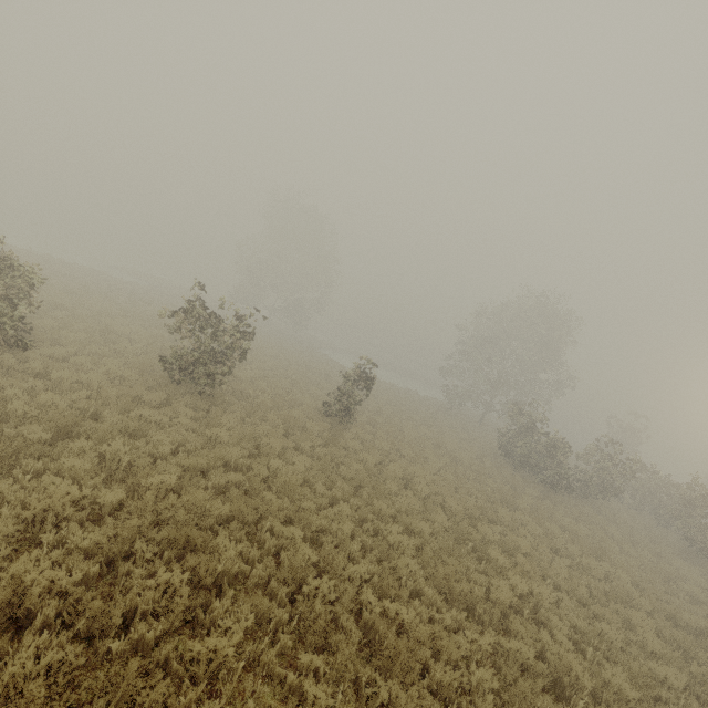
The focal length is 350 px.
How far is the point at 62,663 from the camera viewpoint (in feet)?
12.9

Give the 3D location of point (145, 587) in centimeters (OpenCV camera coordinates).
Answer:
(-287, 322, 487)

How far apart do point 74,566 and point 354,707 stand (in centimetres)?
426

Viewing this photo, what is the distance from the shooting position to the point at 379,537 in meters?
8.68

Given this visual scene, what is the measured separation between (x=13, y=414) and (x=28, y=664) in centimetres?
608

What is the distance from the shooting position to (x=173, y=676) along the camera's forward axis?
429 cm

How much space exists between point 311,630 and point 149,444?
242 inches

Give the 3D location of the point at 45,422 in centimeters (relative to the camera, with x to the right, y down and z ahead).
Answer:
(-674, 149, 774)

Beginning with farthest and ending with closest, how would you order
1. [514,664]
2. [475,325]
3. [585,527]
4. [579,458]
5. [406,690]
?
[475,325] → [579,458] → [585,527] → [514,664] → [406,690]

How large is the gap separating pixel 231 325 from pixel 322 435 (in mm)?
5607

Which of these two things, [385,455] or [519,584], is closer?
[519,584]

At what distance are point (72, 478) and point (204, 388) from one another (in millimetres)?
6042

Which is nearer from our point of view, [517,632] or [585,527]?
[517,632]

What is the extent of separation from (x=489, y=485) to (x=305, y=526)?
39.0 ft

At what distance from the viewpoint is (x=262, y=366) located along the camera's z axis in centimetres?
2261

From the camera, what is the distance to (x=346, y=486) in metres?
10.5

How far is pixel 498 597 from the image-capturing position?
8266 mm

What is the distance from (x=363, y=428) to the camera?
1767 cm

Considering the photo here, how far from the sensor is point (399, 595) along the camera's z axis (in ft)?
22.6

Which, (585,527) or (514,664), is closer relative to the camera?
(514,664)

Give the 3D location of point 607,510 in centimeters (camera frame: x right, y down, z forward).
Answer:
(1437, 886, 2003)

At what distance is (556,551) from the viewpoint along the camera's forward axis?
41.4 ft

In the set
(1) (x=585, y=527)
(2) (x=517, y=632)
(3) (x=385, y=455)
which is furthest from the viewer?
(1) (x=585, y=527)
